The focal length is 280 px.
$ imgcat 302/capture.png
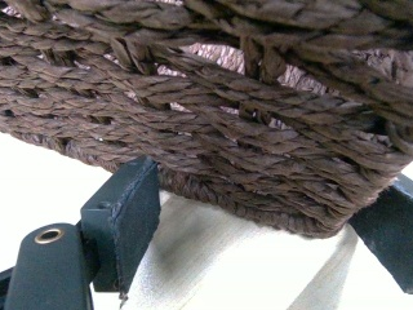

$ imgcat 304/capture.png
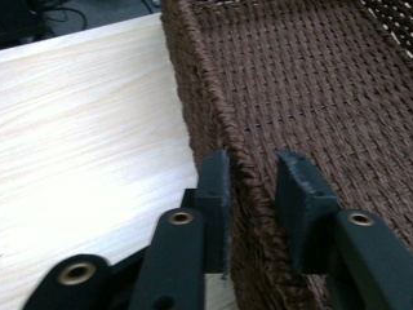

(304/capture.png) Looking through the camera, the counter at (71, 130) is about 0.269 m away.
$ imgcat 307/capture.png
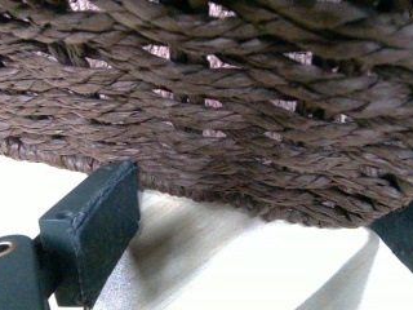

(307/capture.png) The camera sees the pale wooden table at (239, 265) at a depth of 0.097 m.
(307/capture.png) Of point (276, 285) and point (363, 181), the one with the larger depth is point (276, 285).
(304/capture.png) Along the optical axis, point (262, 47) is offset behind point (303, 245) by 0.213 m.
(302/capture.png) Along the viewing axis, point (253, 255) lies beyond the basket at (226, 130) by 0.036 m.
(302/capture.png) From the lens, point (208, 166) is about 0.077 m away.
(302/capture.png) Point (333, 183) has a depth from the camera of 0.062 m.
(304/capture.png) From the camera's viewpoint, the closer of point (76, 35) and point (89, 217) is point (89, 217).
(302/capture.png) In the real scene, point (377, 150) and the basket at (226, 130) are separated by 0.030 m, point to point.
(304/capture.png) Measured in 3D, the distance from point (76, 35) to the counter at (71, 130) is 0.142 m.
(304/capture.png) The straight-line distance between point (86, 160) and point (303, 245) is 0.219 m.
